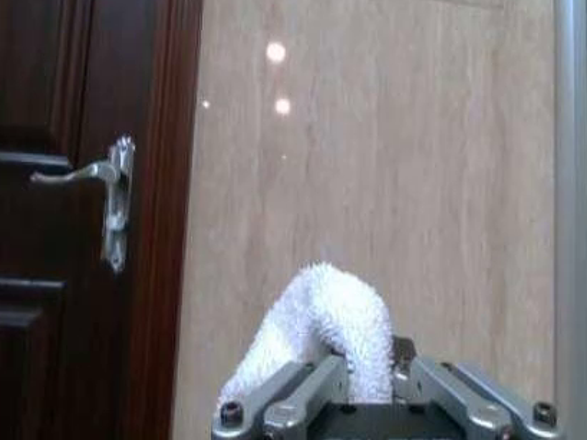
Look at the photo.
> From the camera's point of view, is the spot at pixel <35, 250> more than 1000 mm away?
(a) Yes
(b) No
(b)
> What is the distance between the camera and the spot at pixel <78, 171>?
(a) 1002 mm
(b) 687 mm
(b)
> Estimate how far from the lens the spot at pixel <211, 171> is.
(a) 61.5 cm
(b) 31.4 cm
(a)
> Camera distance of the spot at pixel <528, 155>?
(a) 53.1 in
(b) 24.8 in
(b)
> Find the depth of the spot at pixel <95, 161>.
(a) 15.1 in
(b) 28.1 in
(b)
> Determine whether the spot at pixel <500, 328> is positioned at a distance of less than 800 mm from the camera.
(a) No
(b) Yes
(b)
